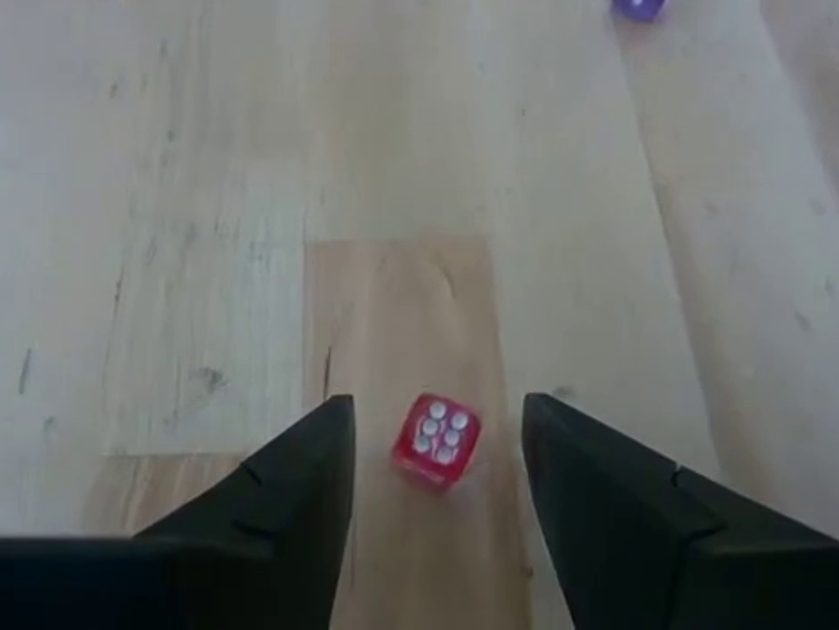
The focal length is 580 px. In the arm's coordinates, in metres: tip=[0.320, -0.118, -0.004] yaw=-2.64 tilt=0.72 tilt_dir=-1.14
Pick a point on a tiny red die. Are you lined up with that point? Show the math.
Tiny red die: at (434, 441)
Where the gripper would land if lowered straight down: (443, 414)
Error right in the image ≈ -0.002 m
Error up in the image ≈ -0.005 m
Image right, in the arm's axes = (cos(yaw), sin(yaw)) = (cos(-2.64), sin(-2.64)) = (-0.877, -0.481)
Image up, in the arm's axes = (-sin(yaw), cos(yaw)) = (0.481, -0.877)
Move = error right × image right + error up × image up = -0.002 × (-0.877, -0.481) + (-0.005) × (0.481, -0.877) = (-0.001, 0.005) m
Target = tip + move = (0.320, -0.118) + (-0.001, 0.005) = (0.319, -0.113) m
Length of the move = √((-0.001)² + 0.005²) = 0.005 m
Lined up (within 0.02 m)? 0.005 < 0.02, so yes
